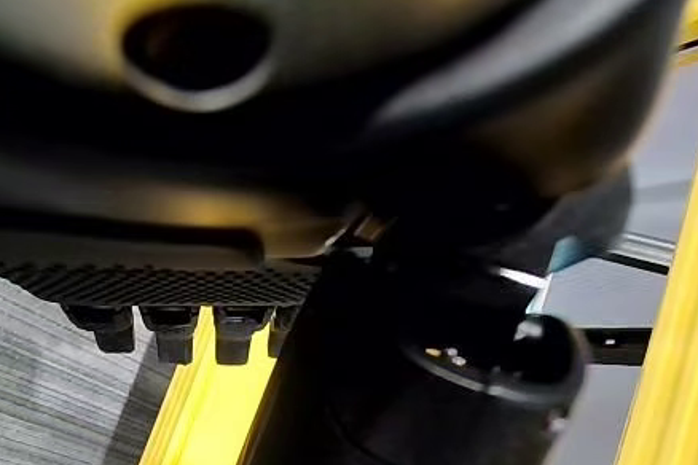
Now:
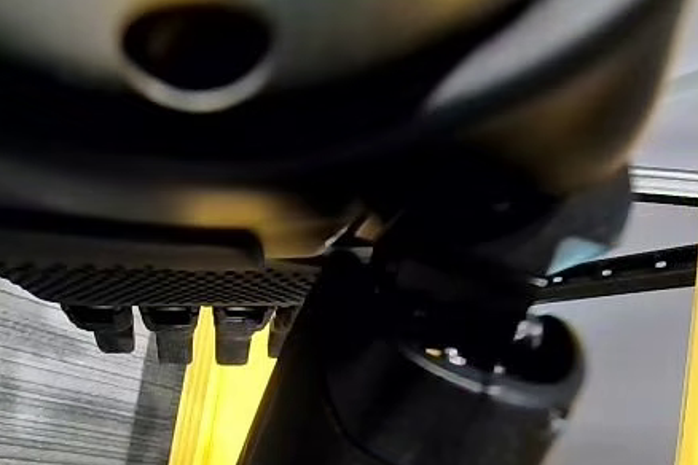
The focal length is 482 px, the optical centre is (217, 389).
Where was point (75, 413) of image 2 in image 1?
[71, 382]
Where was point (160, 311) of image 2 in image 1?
on the gripper
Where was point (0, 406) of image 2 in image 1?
out of view
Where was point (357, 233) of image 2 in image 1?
on the gripper
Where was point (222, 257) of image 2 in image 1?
on the gripper
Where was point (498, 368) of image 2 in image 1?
on the gripper
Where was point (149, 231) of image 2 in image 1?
on the gripper
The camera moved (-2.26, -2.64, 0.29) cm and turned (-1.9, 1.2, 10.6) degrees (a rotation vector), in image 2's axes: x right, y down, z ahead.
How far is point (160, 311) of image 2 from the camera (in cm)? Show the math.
Same point in image 1: it moves with the camera, so can't triangulate
Depth ~ 15.3 cm
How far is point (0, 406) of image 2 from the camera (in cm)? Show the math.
Same point in image 1: out of view, so can't triangulate
Depth ~ 56.1 cm
